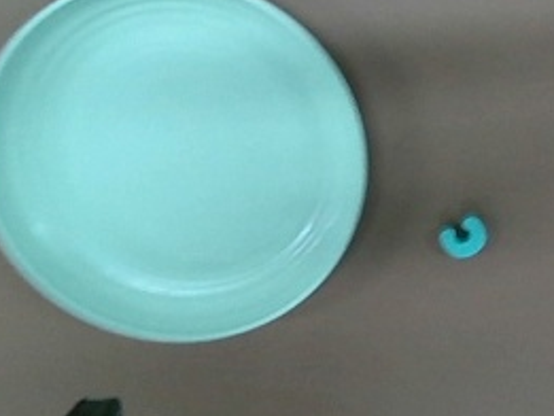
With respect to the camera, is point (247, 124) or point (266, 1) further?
point (247, 124)

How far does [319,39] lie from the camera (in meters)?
0.43

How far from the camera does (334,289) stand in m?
0.48

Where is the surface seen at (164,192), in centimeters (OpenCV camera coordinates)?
(-5.9, -1.0, 46.1)

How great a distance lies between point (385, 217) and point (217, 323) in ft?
0.35

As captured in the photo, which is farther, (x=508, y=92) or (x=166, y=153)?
(x=166, y=153)

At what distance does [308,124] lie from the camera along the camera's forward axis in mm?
435

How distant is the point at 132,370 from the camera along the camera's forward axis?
1.671ft

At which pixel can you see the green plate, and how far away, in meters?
[168, 156], 0.454 meters

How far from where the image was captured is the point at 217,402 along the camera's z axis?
511 millimetres

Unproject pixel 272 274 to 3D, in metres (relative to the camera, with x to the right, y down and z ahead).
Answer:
(-0.001, 0.035, 0.461)

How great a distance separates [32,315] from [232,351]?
113mm

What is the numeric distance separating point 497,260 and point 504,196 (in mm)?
38

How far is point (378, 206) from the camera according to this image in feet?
1.50

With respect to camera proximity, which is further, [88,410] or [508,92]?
[508,92]

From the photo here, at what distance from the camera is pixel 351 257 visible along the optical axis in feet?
1.54

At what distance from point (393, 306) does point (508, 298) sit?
0.217 ft

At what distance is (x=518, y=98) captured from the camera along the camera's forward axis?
426 mm
